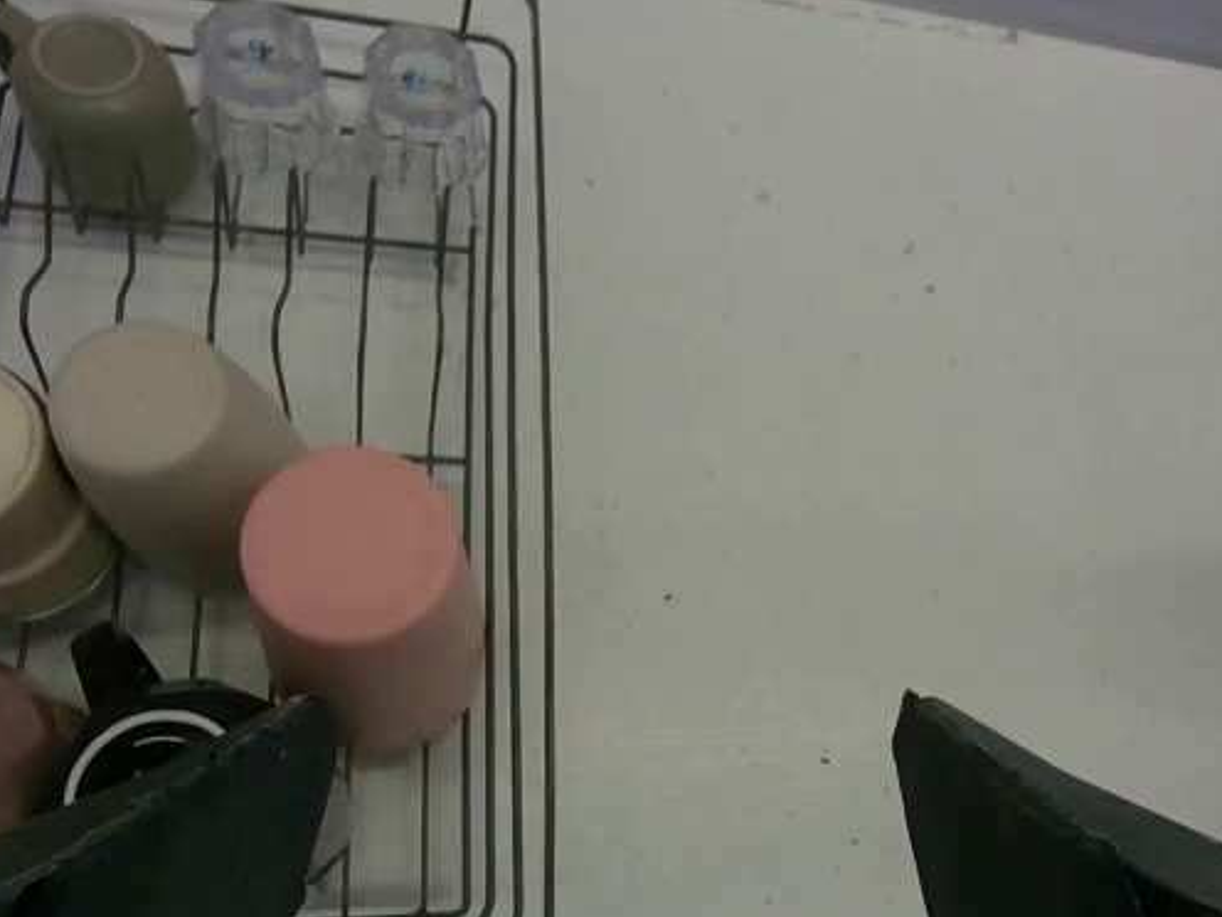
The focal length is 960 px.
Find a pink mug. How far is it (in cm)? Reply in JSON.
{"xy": [356, 563], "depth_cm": 26.6}
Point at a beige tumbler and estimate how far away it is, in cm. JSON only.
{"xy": [168, 435], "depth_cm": 28.7}
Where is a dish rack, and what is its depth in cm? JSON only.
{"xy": [392, 319], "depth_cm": 45.3}
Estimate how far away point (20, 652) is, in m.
0.370
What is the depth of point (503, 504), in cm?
44.2
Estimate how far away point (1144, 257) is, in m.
0.588
